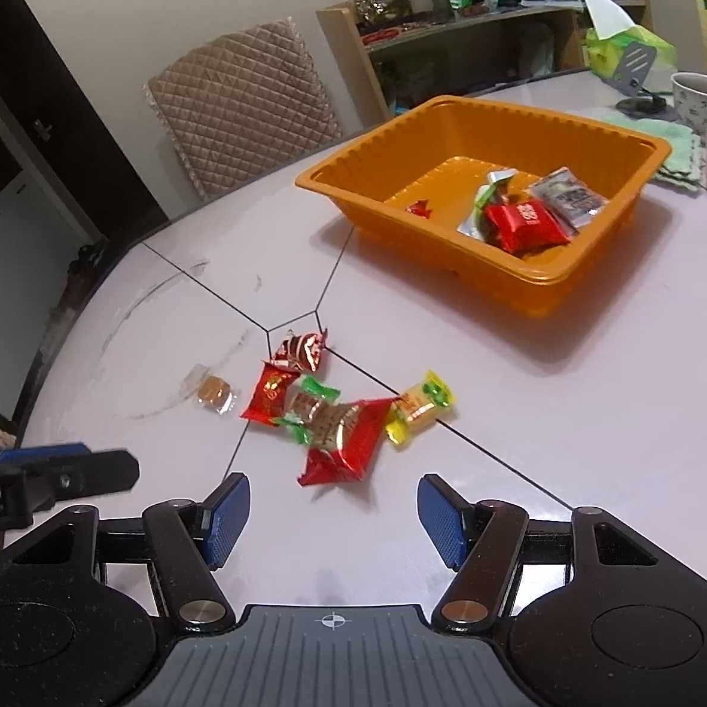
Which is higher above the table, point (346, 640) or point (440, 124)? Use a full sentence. Of point (346, 640) and point (440, 124), point (346, 640) is higher.
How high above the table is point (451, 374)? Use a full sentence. Relative to the table, the height of point (451, 374) is 0.000 m.
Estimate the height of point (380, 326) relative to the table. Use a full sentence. Relative to the table, the height of point (380, 326) is 0.000 m.
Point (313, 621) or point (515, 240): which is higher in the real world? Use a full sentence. The one that's higher is point (313, 621).
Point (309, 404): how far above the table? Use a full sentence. Measured up from the table, point (309, 404) is at 0.017 m.
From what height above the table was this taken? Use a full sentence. The lens's height over the table is 0.234 m.
